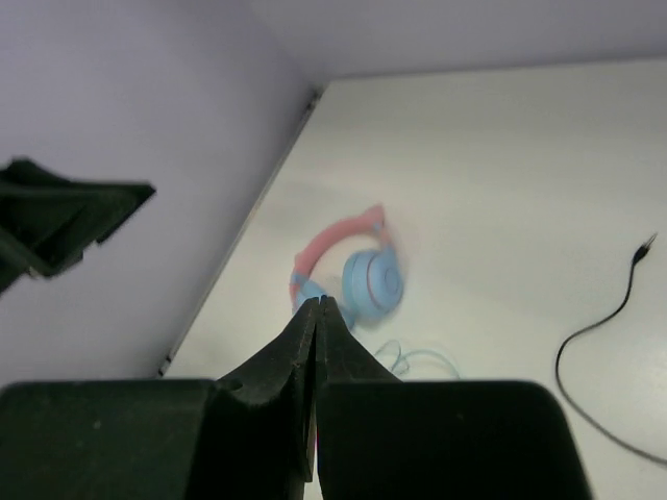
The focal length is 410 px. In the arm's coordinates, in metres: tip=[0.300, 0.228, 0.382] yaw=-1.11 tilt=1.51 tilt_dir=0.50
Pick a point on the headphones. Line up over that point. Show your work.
Headphones: at (360, 270)
Spot straight below the gripper: (535, 454)
Offset right in the image: about -0.130 m
Offset up in the image: about 0.210 m
Image right, in the arm's axes = (cos(yaw), sin(yaw)) = (cos(-1.11), sin(-1.11)) = (0.445, -0.896)
Image up, in the arm's axes = (-sin(yaw), cos(yaw)) = (0.896, 0.445)
Move = offset right * image right + offset up * image up = -0.130 * (0.445, -0.896) + 0.210 * (0.896, 0.445) = (0.130, 0.210) m
Target = tip + move = (0.300, 0.228) + (0.130, 0.210) = (0.430, 0.438) m
Length of the move = sqrt(0.130^2 + 0.210^2) = 0.247 m
Lined up to begin with (within 0.02 m)? 0.247 >= 0.02, so no
